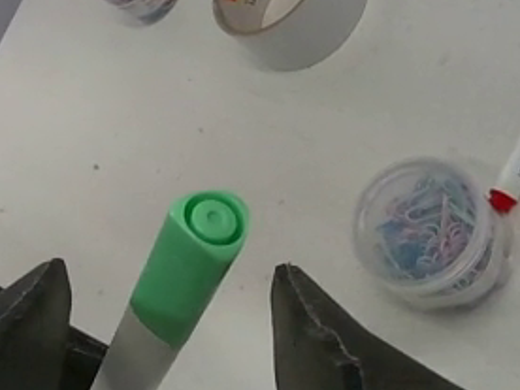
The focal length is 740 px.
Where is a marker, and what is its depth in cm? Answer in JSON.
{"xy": [202, 236], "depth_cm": 10.9}
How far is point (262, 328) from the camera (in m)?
0.411
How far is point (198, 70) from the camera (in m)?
0.522
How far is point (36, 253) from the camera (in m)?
0.579
